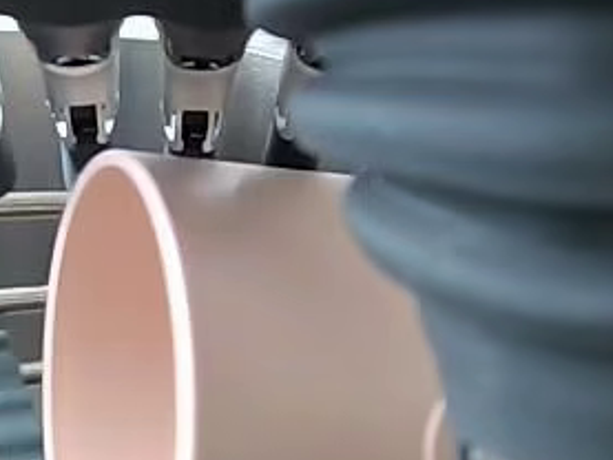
<question>how far away is the spot at pixel (452, 343) from the camera in this shot
Use millimeters. Answer in JSON.</question>
<answer>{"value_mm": 64}</answer>
<question>Give the 3D distance separating the spot at pixel (474, 425) and the spot at pixel (348, 151). Use millimeters. Answer in JSON.</question>
<answer>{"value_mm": 28}</answer>
<question>Please report the distance between the lens and the spot at pixel (474, 425). Use millimeters. Answer in JSON.</question>
<answer>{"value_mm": 66}</answer>
<question>At what distance from the camera does the spot at pixel (534, 56) appear? Use millimeters. Answer in JSON.</question>
<answer>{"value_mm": 54}</answer>
<question>The spot at pixel (516, 332) is how far from the camera? Use millimeters. Answer in JSON.</question>
<answer>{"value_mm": 59}</answer>
